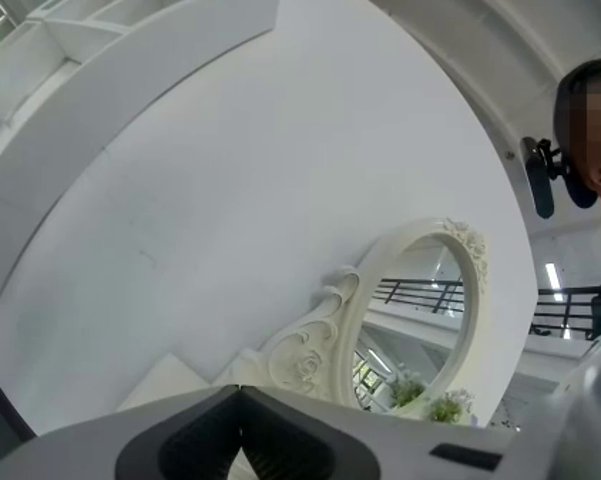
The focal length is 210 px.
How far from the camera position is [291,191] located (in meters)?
0.59

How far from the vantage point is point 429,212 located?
710 mm

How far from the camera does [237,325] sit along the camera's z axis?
0.47 m

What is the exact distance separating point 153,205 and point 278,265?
0.37m

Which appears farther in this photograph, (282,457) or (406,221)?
(406,221)

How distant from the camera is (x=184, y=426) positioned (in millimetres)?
49

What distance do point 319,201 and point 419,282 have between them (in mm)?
373

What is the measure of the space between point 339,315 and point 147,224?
53.0 centimetres

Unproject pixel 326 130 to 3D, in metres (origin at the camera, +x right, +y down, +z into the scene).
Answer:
(0.091, -0.340, 0.675)

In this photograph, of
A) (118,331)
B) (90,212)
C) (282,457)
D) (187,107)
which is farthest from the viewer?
(187,107)

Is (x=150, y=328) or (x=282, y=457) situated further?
(x=150, y=328)

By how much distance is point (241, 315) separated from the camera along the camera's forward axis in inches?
18.97

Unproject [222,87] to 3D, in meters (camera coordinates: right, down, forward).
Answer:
(-0.221, -0.515, 0.629)

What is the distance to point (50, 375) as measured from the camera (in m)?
0.26

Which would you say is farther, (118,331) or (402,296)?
(402,296)

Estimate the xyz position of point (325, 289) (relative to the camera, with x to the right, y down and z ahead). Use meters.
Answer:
(0.061, 0.115, 0.507)

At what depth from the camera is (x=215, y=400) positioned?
7.2cm

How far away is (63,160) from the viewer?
364mm

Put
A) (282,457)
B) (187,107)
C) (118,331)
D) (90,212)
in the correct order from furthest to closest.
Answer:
(187,107), (90,212), (118,331), (282,457)

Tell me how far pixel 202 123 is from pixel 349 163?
0.45m

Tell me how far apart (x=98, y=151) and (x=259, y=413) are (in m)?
0.80

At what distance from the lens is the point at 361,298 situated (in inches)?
19.40

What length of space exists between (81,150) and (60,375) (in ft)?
2.22
